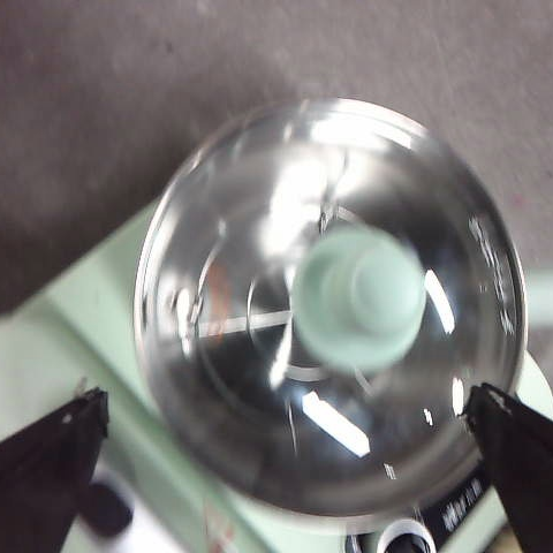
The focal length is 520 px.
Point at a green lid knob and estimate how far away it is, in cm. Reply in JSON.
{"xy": [357, 288], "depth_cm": 16.1}
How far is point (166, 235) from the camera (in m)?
0.197
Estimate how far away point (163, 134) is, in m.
0.342
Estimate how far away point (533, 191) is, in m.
0.399
